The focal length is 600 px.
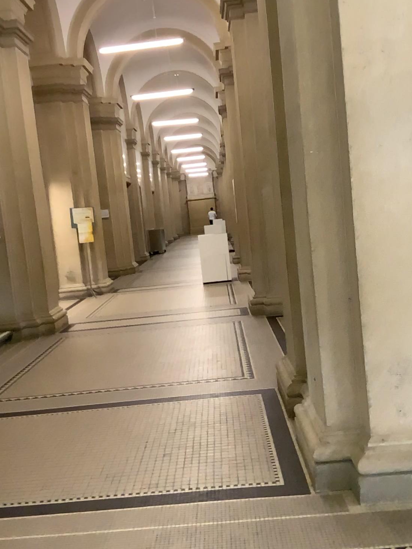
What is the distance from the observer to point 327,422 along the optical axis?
3.11 metres

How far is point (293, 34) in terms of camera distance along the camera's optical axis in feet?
9.73

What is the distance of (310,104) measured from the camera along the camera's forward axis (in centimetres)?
298

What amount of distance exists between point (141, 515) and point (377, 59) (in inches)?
96.1

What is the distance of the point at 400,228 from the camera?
2.83 metres

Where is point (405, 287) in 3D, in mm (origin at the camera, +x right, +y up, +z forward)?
(943, -62, 2858)

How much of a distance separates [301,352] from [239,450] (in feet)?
2.50

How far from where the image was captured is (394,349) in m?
2.89

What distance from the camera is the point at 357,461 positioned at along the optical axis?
2.92 m

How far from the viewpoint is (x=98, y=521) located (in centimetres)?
294

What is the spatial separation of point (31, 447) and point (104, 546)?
4.98 ft

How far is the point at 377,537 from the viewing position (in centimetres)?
259

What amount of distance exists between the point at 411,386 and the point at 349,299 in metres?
0.50

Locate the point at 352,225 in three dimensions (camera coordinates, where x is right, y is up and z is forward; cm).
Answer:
(71, 24, 292)

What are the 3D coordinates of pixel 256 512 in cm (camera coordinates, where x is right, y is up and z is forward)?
(24, -114, 289)

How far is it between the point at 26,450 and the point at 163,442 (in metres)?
0.94

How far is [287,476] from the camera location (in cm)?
325
